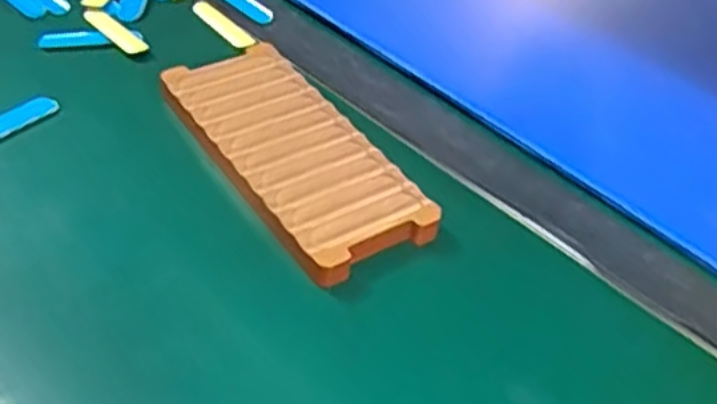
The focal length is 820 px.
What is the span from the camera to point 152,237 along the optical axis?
40.1 cm

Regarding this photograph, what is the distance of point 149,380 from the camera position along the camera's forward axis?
0.341 m

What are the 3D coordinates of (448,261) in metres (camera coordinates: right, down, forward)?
(0.044, 0.029, 0.405)

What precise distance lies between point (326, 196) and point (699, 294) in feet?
0.614

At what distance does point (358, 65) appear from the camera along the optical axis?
0.532m

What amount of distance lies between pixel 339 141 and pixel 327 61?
106 millimetres

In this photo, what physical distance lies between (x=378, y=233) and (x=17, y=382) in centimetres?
17.4

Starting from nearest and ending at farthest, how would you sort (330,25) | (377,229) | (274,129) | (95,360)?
(95,360), (377,229), (274,129), (330,25)

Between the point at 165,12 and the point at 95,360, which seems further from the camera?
the point at 165,12

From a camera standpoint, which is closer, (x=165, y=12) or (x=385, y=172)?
(x=385, y=172)

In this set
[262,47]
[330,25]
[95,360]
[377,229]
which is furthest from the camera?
[330,25]

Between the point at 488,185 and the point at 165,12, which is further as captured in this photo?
the point at 165,12

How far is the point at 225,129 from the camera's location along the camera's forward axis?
44.1cm

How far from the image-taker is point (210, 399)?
33.6cm

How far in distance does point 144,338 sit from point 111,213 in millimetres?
91

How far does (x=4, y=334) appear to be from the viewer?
347 millimetres

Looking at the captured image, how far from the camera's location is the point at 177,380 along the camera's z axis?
0.343 metres

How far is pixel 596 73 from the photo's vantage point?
1.795 ft

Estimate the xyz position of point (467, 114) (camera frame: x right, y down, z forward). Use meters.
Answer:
(0.066, -0.052, 0.499)

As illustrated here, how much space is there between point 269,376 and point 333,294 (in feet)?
0.182

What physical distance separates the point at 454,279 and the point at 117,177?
19.3 cm

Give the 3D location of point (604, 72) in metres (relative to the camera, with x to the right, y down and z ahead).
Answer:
(0.161, -0.085, 0.546)

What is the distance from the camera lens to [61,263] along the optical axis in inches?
15.03
